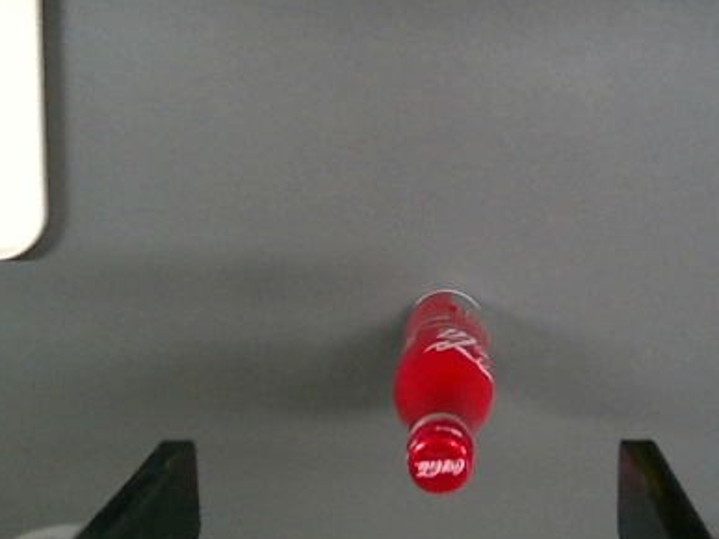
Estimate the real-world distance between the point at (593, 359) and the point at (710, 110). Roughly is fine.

About 0.18 metres

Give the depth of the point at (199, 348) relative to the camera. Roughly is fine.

About 0.50 metres

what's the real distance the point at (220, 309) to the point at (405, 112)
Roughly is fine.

About 0.18 metres

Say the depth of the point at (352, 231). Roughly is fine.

About 0.47 metres

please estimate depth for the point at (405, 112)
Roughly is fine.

About 0.45 metres

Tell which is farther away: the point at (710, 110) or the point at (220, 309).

The point at (220, 309)

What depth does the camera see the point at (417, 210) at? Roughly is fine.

About 0.46 metres

